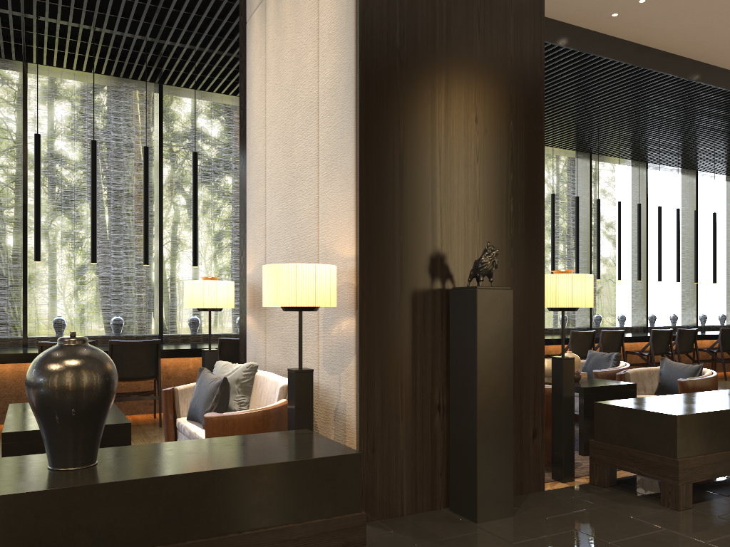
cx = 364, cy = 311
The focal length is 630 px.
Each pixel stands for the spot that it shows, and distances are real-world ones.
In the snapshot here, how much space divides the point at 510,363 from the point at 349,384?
2.81ft

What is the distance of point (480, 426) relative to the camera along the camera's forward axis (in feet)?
10.6

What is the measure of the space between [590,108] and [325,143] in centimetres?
648

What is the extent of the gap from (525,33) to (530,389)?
2.12 metres

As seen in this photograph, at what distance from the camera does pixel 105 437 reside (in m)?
3.16

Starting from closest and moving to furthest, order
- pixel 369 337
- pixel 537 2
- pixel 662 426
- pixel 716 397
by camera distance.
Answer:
pixel 369 337
pixel 662 426
pixel 537 2
pixel 716 397

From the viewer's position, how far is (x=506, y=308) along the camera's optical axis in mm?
3299

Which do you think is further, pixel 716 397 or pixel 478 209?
pixel 716 397

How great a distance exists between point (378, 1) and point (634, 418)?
272cm

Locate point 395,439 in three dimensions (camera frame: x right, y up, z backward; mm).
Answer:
(160, -680, -3322)

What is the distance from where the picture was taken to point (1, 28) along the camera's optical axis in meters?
6.43

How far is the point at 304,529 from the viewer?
2397mm

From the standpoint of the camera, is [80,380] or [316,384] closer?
[80,380]

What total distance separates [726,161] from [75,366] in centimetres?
1292

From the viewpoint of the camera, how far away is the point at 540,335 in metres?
3.79

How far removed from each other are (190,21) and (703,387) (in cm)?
569

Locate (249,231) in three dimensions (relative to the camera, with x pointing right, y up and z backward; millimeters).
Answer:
(-899, 618, -4928)

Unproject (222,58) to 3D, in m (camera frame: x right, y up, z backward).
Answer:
(-1.60, 2.84, -7.07)

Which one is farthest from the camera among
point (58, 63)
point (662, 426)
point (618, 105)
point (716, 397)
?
point (618, 105)

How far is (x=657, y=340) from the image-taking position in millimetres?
9291

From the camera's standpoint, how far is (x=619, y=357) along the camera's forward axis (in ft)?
19.8

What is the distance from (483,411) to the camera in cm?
323

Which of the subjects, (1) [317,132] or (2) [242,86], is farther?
(2) [242,86]
